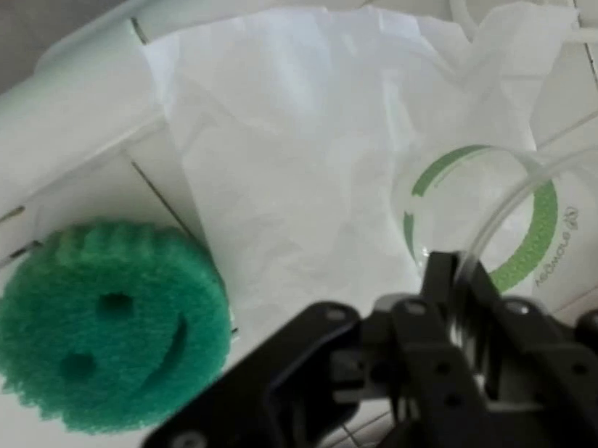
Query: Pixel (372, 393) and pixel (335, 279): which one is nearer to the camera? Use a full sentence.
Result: Looking at pixel (372, 393) and pixel (335, 279), the camera sits closer to pixel (372, 393).
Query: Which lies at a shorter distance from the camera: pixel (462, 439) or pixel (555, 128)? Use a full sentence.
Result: Looking at pixel (462, 439) and pixel (555, 128), what sits nearer the lens is pixel (462, 439).
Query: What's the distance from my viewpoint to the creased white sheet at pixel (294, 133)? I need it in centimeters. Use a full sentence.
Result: The image puts the creased white sheet at pixel (294, 133) at a depth of 25.6 cm.
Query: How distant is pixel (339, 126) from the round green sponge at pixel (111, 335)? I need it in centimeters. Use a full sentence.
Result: Going straight from the round green sponge at pixel (111, 335) to pixel (339, 126) covers 13.8 cm.
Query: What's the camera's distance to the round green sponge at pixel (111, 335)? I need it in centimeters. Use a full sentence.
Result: Measured from the camera, the round green sponge at pixel (111, 335) is 24.3 cm away.
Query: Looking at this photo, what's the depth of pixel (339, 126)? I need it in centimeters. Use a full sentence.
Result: The distance between the lens and pixel (339, 126) is 24.6 cm.
